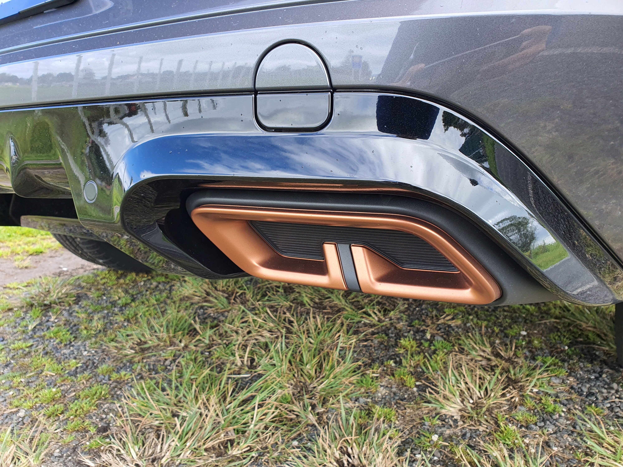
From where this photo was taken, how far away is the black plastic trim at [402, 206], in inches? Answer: 18.4
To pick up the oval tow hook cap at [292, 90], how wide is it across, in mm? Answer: 69
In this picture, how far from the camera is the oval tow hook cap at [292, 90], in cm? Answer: 45.1
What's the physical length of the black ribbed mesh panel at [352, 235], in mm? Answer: 201
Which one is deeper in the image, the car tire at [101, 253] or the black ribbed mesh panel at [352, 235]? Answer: car tire
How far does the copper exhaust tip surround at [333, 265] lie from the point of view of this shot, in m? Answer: 0.535
